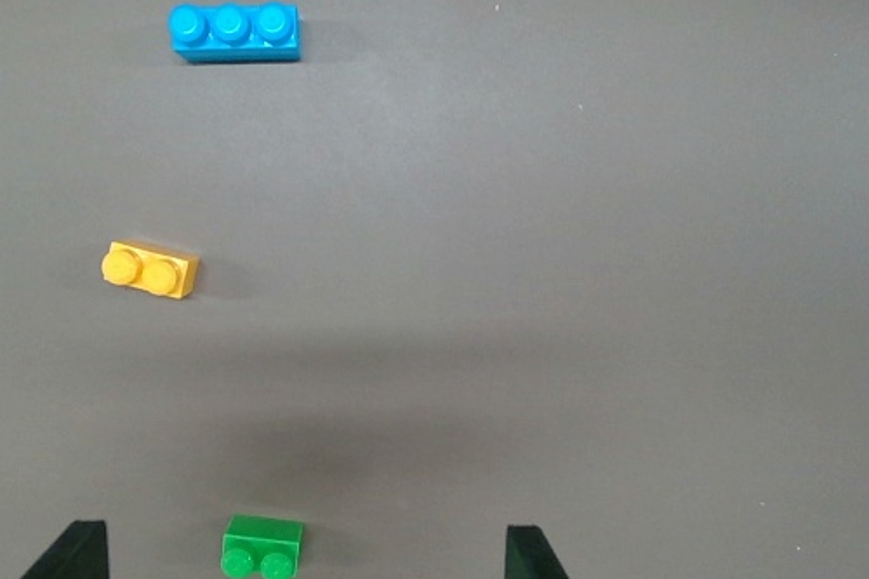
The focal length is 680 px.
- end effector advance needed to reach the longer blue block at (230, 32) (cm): 34.6
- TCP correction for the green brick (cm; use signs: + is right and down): (-6.5, 18.4)
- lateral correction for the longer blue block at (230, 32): left
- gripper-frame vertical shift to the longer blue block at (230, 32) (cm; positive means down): -21.6
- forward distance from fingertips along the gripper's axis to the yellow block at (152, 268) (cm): 35.5
